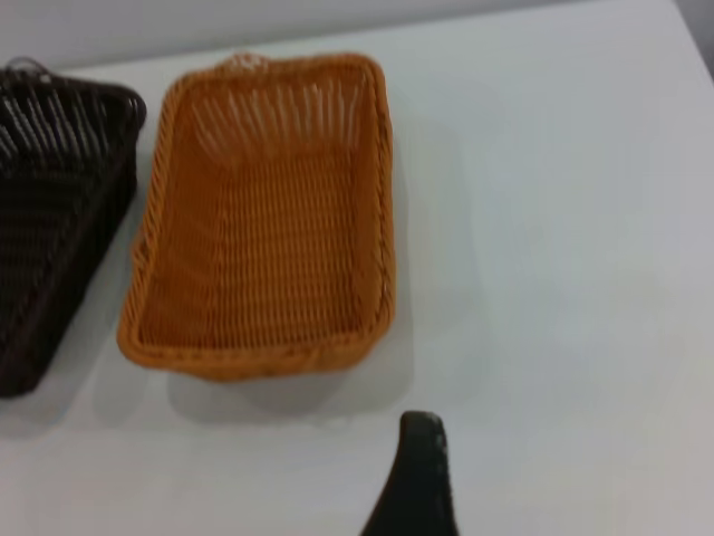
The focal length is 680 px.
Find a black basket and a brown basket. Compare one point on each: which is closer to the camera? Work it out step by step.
Black basket: pixel (68, 128), depth ≈ 66.8 cm
Brown basket: pixel (263, 278), depth ≈ 58.5 cm
Depths: 58.5 < 66.8
Closer to the camera: brown basket
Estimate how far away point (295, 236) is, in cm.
60.7
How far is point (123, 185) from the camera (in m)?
0.629
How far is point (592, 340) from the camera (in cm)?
52.0
